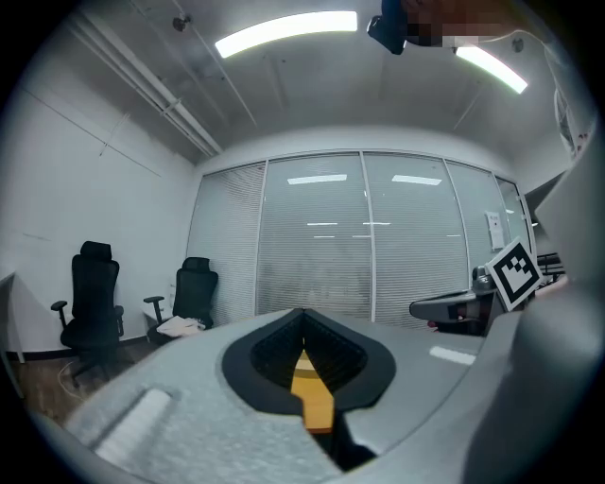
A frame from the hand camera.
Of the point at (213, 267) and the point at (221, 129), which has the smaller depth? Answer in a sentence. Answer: The point at (213, 267) is nearer.
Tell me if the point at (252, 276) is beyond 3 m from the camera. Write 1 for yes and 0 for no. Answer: 0
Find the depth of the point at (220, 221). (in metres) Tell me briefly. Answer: About 1.58 m from the camera.
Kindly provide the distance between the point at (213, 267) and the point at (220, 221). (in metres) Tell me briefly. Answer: approx 0.56 m
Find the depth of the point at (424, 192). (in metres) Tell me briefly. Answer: 1.18 m from the camera.
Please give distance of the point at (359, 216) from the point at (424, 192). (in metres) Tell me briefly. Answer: Somewhere around 0.80 m.
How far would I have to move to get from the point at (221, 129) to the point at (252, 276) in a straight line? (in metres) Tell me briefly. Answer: Just about 2.63 m.
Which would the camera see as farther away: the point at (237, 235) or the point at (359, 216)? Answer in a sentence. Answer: That would be the point at (237, 235).
